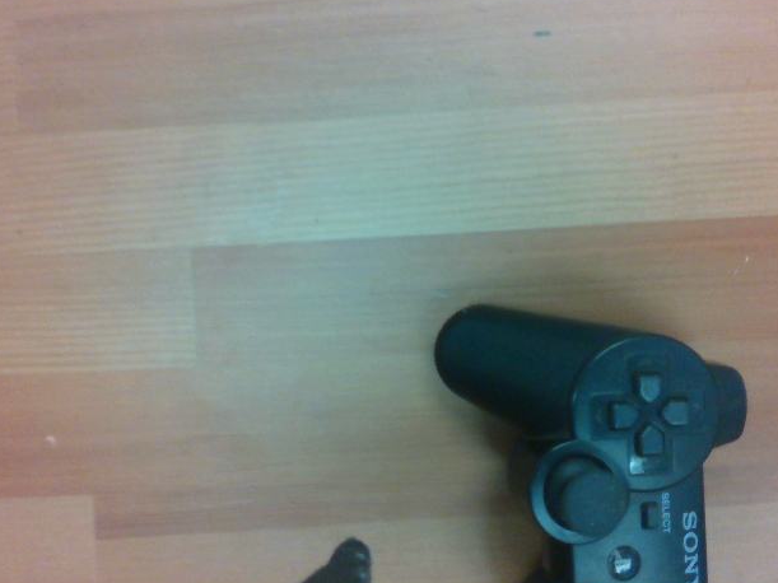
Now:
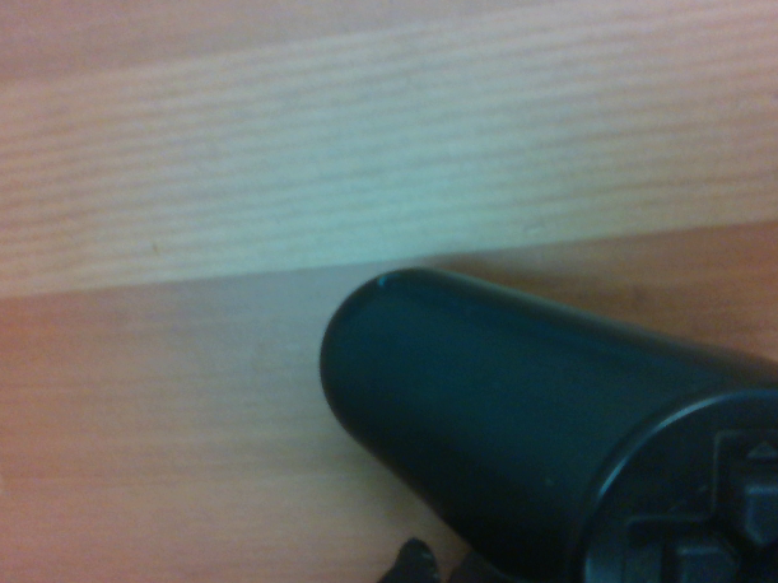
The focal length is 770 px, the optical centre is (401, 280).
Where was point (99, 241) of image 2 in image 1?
[285, 216]
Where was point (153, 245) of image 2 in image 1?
[318, 220]
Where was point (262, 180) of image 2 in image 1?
[387, 185]
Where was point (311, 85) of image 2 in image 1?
[420, 134]
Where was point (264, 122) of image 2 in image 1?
[391, 153]
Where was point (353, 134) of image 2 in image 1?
[442, 162]
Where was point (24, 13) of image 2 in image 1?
[252, 80]
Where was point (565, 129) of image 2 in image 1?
[562, 167]
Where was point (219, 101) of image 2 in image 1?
[365, 139]
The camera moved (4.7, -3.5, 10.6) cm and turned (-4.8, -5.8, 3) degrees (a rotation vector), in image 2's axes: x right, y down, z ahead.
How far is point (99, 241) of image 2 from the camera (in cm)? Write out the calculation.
Same point in image 1: (285, 216)
Lens distortion: small
Corrected for the turn = (285, 216) rotated by (4.8, 5.8, -3) degrees = (358, 156)
Parallax in x = 358 - 99 = 259 px
Pixels from centre = 358 - 401 = -43 px
Depth = (focal length · move right - pixels from centre · move ahead) / parallax = (770 · 4.7 - (-43) · 10.6) / 259 = (3619 - (-455.8)) / 259 = 4074.8 / 259 = 15.7 cm
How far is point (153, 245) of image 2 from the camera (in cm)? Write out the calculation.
Same point in image 1: (318, 220)
Lens distortion: small
Corrected for the turn = (318, 220) rotated by (4.8, 5.8, -3) degrees = (391, 157)
Parallax in x = 391 - 153 = 238 px
Pixels from centre = 391 - 401 = -10 px
Depth = (focal length · move right - pixels from centre · move ahead) / parallax = (770 · 4.7 - (-10) · 10.6) / 238 = (3619 - (-106)) / 238 = 3725 / 238 = 15.7 cm
